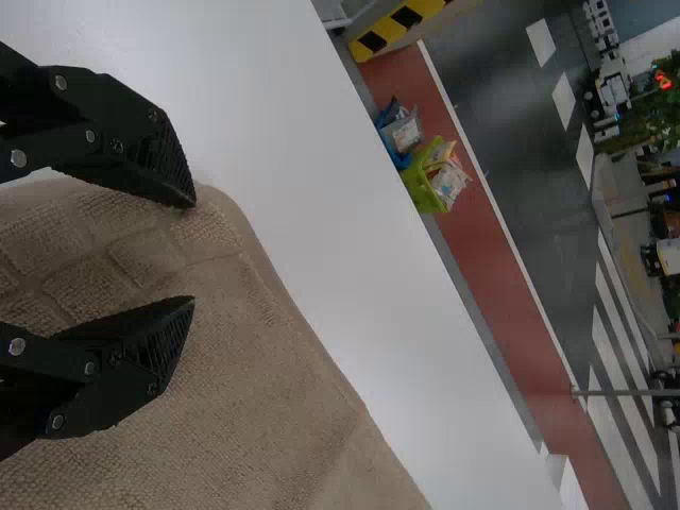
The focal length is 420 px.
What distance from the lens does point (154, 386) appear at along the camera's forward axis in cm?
15.5

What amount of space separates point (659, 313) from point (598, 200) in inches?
118.84

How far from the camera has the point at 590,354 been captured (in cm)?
382.1

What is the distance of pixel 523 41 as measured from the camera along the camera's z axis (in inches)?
199.10

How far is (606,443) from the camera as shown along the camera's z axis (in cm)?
352.9

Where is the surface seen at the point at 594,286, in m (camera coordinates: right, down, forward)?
(2.832, 0.394, 4.593)

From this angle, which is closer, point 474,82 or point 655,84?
point 474,82

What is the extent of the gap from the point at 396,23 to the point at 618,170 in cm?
755.9

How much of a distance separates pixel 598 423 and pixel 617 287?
280.0 cm

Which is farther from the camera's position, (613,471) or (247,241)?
(613,471)

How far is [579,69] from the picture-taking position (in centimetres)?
817.2

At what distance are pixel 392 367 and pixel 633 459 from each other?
5.140 m

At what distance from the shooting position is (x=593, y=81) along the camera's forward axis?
811.9 centimetres

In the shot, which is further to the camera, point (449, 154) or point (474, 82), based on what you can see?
point (474, 82)

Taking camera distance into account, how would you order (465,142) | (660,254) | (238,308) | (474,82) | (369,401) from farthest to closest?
(660,254)
(474,82)
(465,142)
(369,401)
(238,308)

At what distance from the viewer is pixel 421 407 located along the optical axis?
1.100ft

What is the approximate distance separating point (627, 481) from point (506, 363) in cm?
254.6

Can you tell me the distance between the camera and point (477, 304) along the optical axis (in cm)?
231.8

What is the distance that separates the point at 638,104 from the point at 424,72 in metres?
7.146

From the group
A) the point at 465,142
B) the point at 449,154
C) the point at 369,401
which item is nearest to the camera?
the point at 369,401

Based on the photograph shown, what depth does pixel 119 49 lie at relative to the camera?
215mm

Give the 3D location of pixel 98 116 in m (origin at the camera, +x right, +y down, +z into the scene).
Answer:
(-0.078, -0.043, 0.133)

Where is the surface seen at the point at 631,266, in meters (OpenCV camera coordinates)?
(4.614, 0.241, 6.520)
